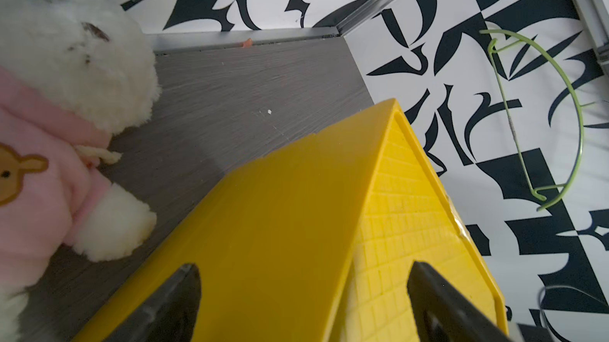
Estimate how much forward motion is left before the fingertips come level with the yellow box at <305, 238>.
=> That'd be 2.2 centimeters.
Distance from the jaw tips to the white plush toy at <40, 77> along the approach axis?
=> 8.0 centimeters.
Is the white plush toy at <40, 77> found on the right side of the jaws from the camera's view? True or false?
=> false
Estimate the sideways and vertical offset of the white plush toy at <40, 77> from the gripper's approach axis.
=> It's 14.6 centimeters to the left and 4.8 centimeters up in the gripper's frame.
